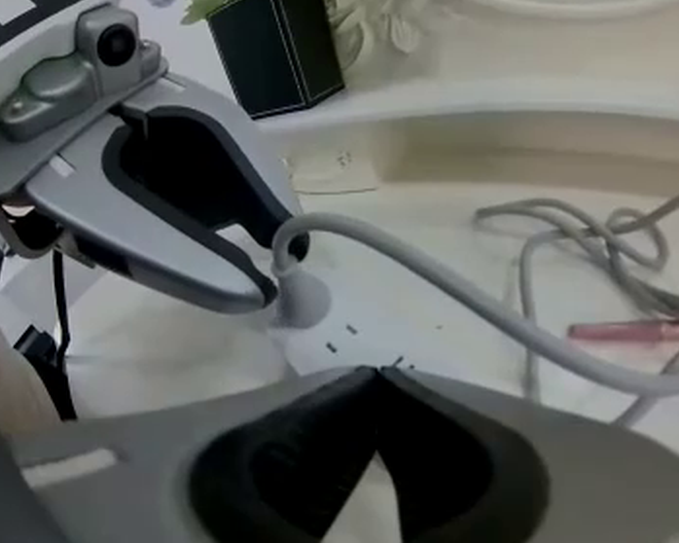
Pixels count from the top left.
What depth would a depth sensor at the camera report for the spot at x=508, y=106?
Answer: 6.5 inches.
Please determine how far apart the spot at x=279, y=71 and the spot at x=337, y=4 are.
Answer: 4.3 inches.
Between the spot at x=448, y=131 and the spot at x=265, y=84, which is nearer the lens?
Answer: The spot at x=265, y=84.
